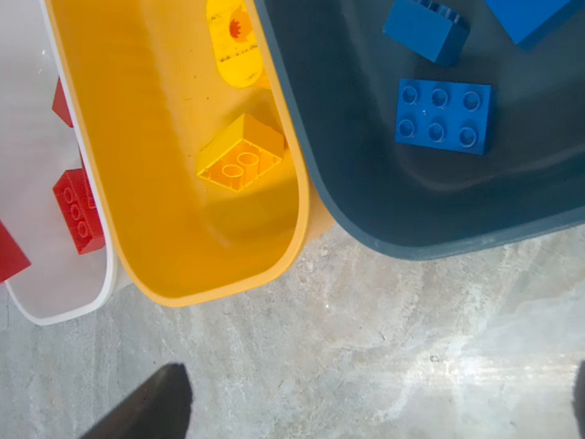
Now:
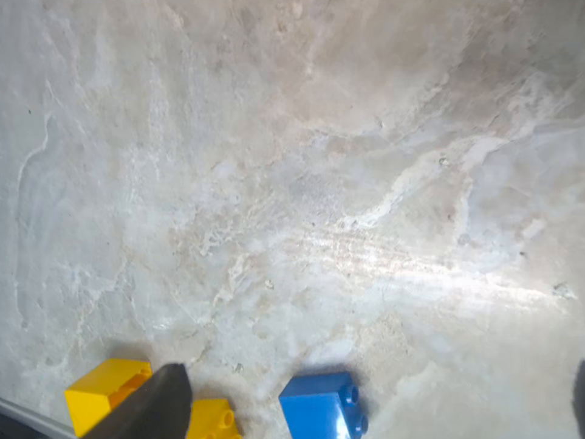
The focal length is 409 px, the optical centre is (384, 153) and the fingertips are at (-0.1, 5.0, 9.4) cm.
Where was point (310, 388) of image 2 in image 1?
out of view
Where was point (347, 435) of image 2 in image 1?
out of view
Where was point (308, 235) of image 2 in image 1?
[356, 429]
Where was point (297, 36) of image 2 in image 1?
[314, 283]
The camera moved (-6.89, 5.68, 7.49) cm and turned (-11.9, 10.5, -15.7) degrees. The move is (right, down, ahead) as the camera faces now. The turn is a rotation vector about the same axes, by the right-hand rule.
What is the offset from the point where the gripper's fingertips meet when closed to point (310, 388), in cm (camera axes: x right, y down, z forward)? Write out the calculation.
Same point in image 1: out of view, so can't triangulate
Depth ≈ 22.0 cm
Right of the camera ≈ -3.9 cm
Down from the camera ≈ 11.8 cm
Offset = (right, down, depth) - fingertips = (-3.9, 11.8, 22.0) - (-0.1, 5.0, 9.4) = (-3.8, 6.8, 12.6) cm
Between the fingers? no
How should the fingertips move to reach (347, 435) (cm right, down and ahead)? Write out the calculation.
Same point in image 1: out of view, so can't triangulate
Depth ≈ 21.2 cm
Right of the camera ≈ -1.9 cm
Down from the camera ≈ 13.7 cm
Offset = (right, down, depth) - fingertips = (-1.9, 13.7, 21.2) - (-0.1, 5.0, 9.4) = (-1.8, 8.7, 11.8) cm
Between the fingers? no
